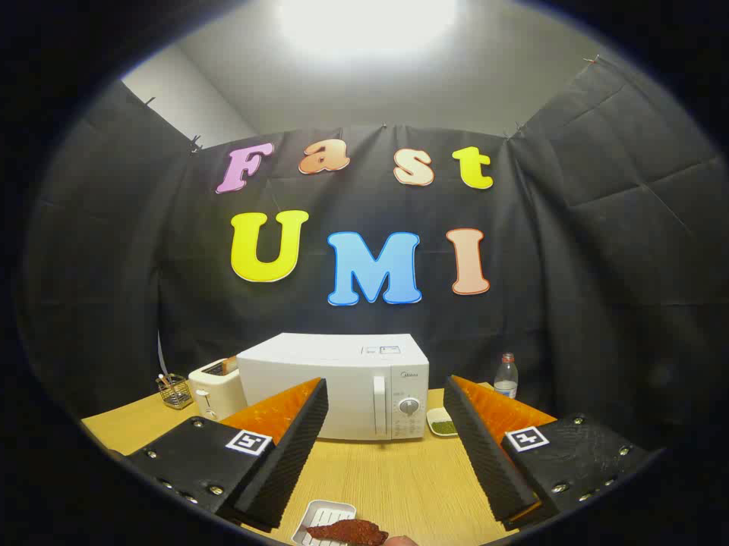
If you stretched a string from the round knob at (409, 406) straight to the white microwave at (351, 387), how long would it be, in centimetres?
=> 11.8 cm
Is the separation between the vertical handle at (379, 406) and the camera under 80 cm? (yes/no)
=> yes
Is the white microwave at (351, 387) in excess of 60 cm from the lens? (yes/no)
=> no
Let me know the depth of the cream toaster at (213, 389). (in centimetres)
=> 42.8 cm
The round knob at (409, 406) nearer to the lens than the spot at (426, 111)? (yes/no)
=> yes
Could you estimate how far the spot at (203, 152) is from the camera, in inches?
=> 40.0 in
